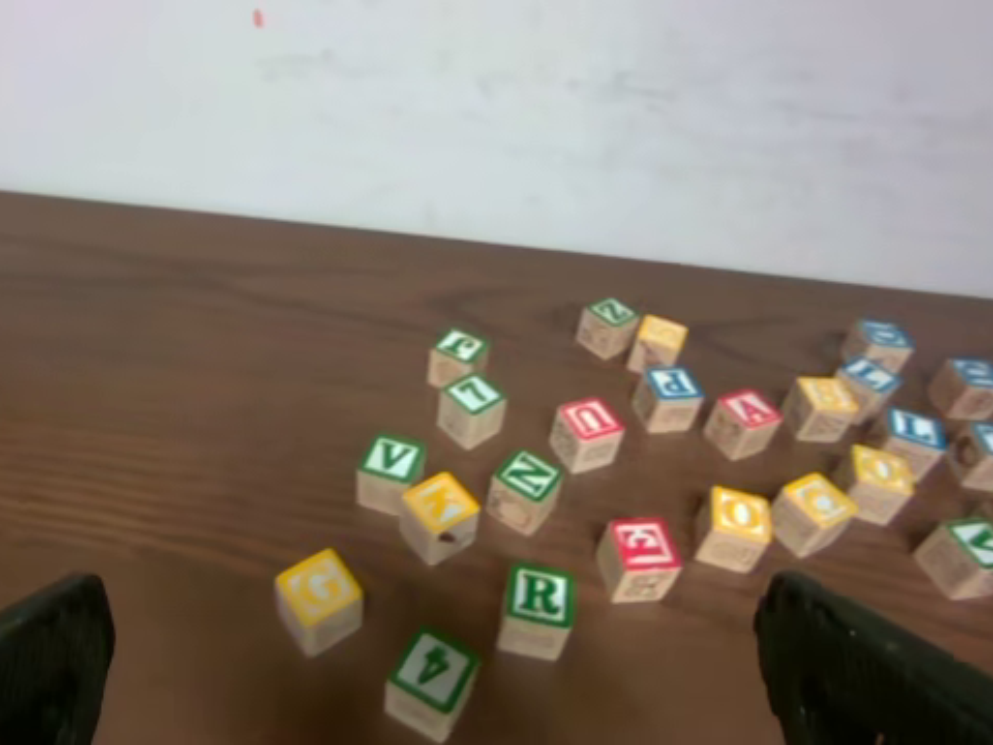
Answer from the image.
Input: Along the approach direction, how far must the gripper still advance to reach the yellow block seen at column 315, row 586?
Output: 16.1 cm
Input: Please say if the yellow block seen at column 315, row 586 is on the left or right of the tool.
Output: left
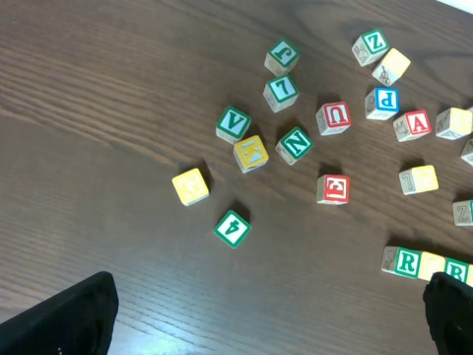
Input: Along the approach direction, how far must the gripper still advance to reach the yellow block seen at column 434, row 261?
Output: 21.6 cm
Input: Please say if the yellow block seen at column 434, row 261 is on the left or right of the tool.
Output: right
